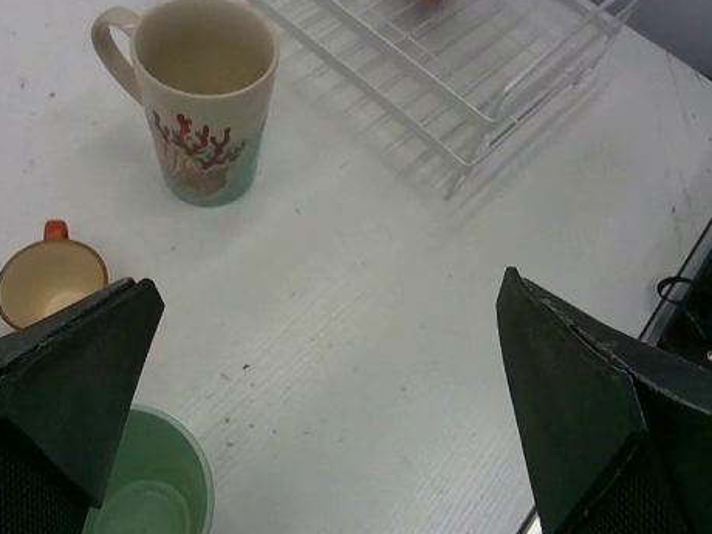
The width of the painted cup at (203, 51) is 9.6 cm.
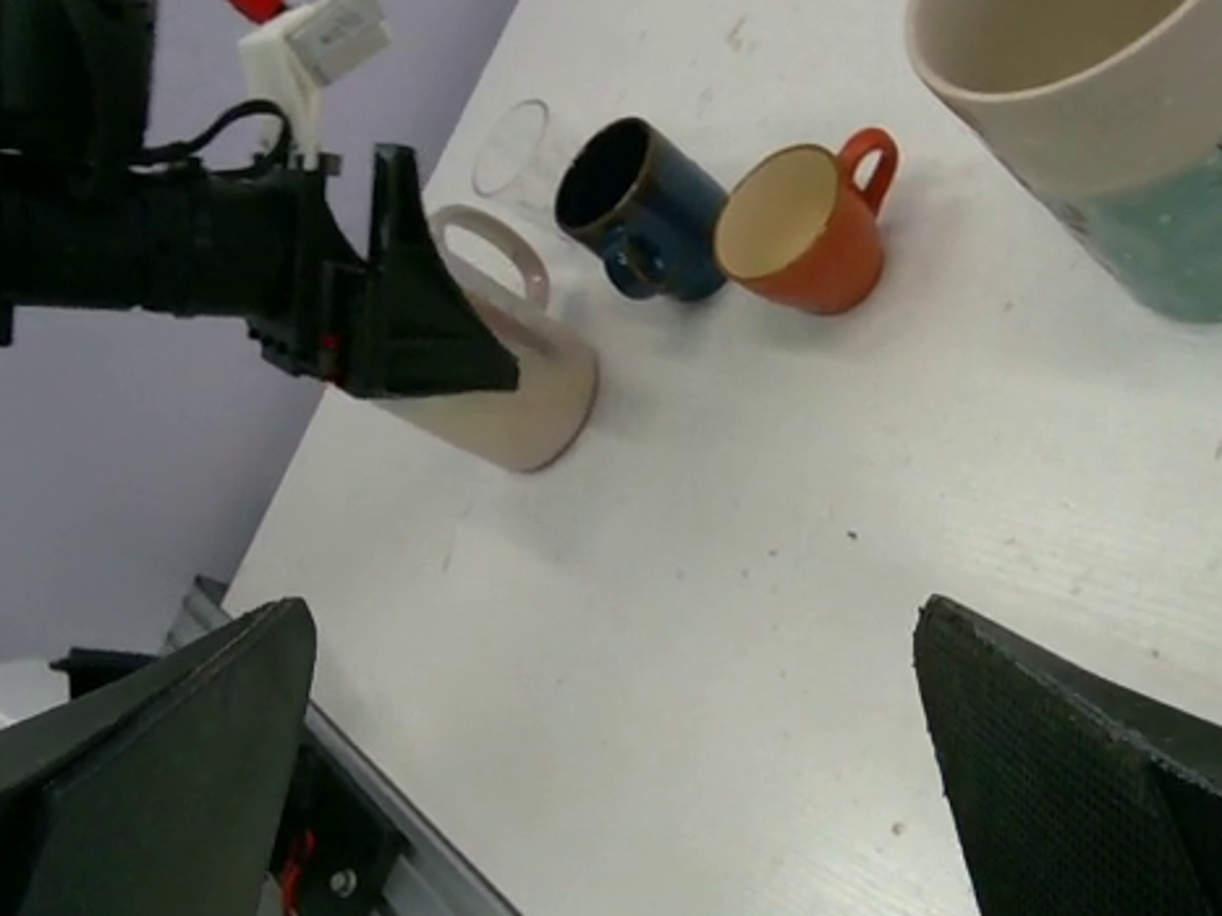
The width of the small orange mug at (796, 236) is 6.4 cm.
